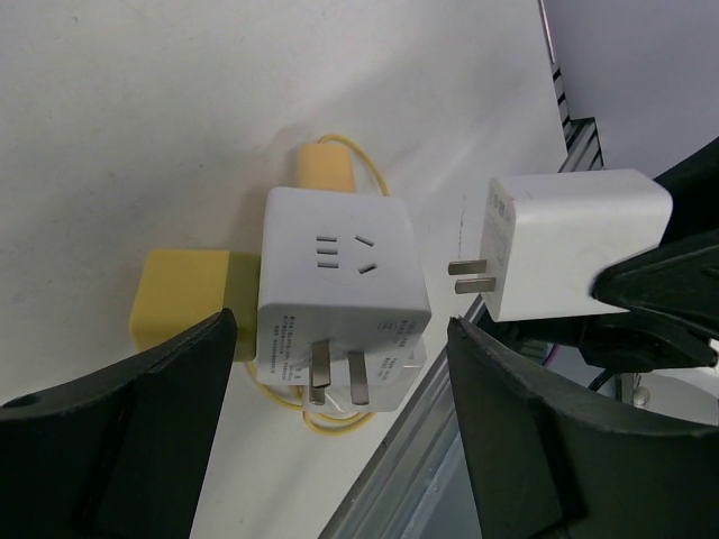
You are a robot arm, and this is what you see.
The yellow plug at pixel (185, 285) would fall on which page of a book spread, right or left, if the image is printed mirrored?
right
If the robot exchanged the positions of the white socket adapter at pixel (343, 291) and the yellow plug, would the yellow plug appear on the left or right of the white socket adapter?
right
